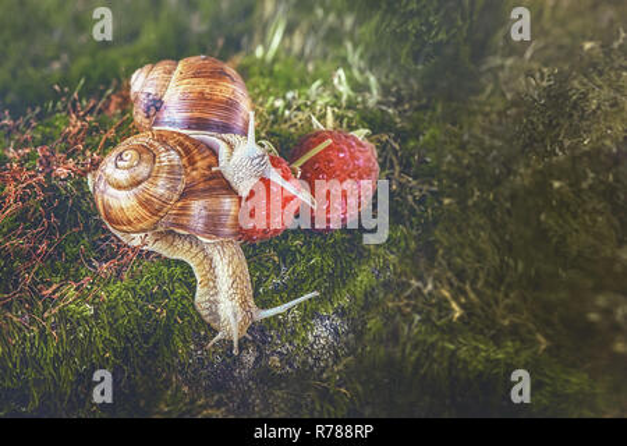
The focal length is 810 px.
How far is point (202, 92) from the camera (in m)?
0.23
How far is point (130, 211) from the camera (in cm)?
21.6
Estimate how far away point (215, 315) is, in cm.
23.2
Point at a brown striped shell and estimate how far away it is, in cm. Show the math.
Location: (166, 187)
Edge pixels: (98, 170), (238, 206)
Size in the image = √((238 − 98)² + (206 − 170)²) = 145 px
Real size ≈ 3.9 cm
Depth = focal length × real size / size in the image = 810 × 3.9 / 145 = 21.8 cm
